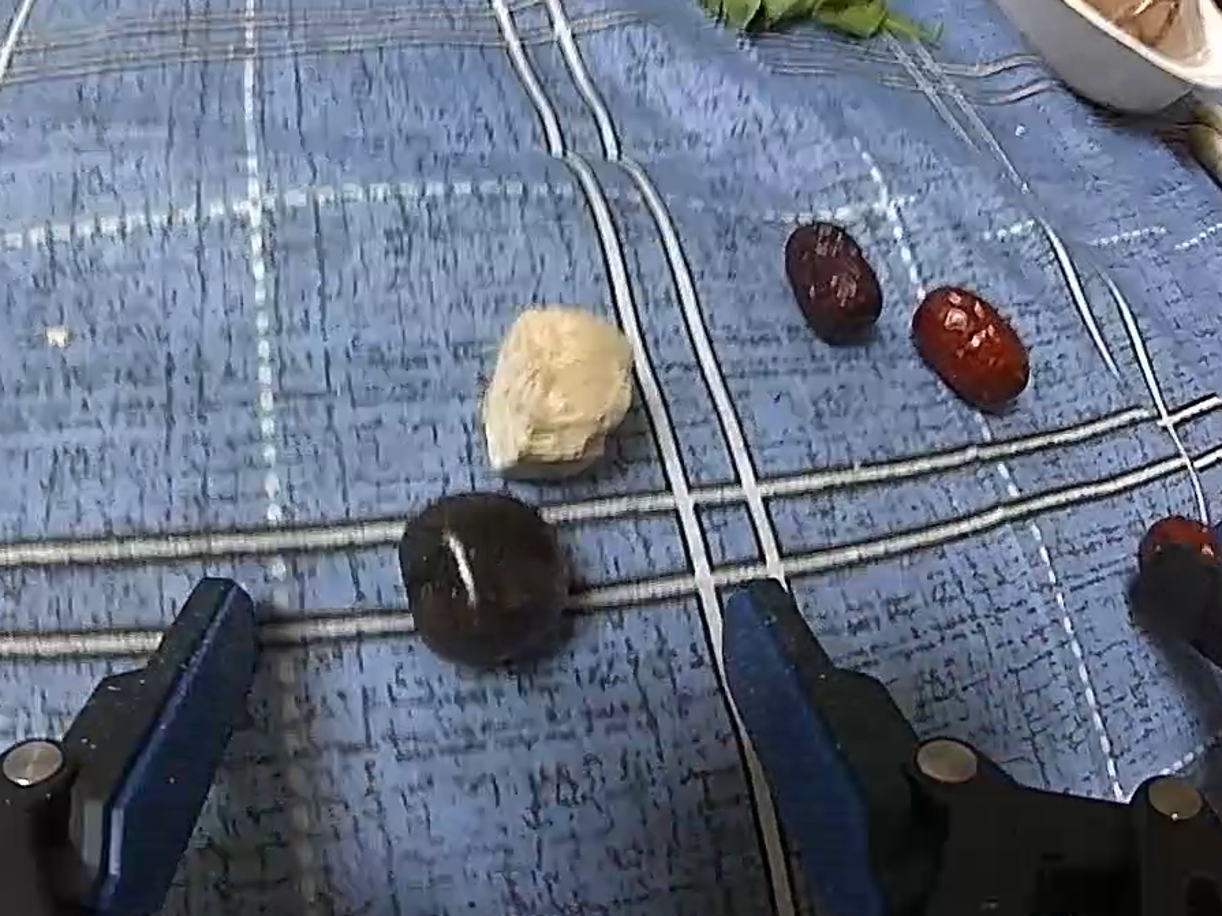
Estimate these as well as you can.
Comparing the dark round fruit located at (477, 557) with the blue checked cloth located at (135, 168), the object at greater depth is the blue checked cloth.
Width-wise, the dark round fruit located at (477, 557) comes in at 0.9 inches.
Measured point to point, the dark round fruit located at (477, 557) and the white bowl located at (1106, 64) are 12.7 inches apart.
